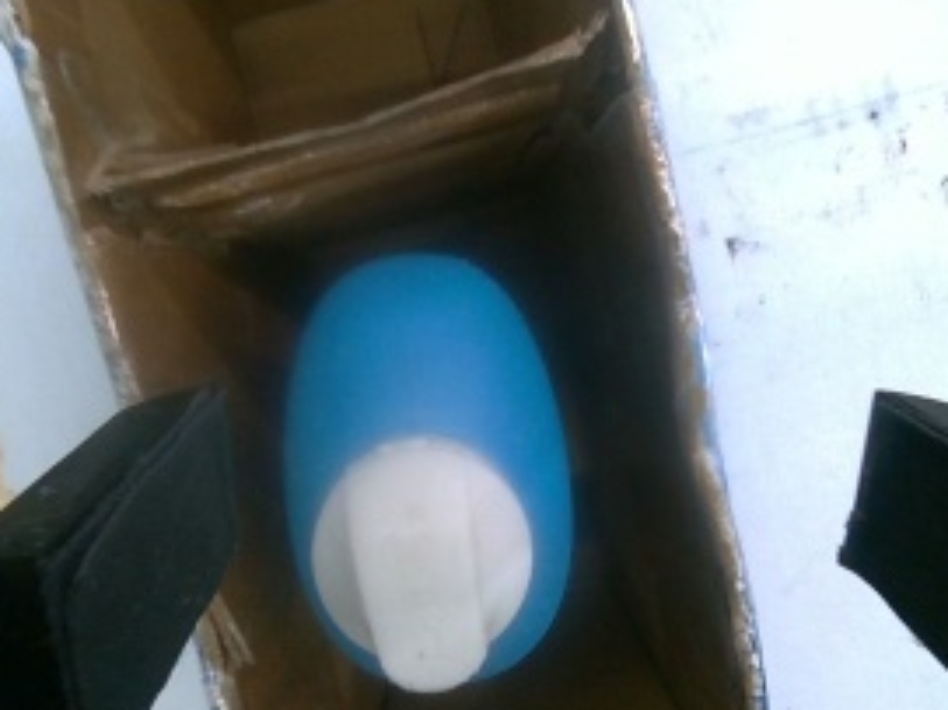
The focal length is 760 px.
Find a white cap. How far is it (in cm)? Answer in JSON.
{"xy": [421, 547], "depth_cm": 10.6}
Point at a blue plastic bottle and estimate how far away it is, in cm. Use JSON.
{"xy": [425, 459], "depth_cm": 11.3}
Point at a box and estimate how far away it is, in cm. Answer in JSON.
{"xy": [313, 110], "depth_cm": 29.0}
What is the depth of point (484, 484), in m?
0.114
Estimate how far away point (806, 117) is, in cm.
30.0
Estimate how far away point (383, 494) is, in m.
0.109
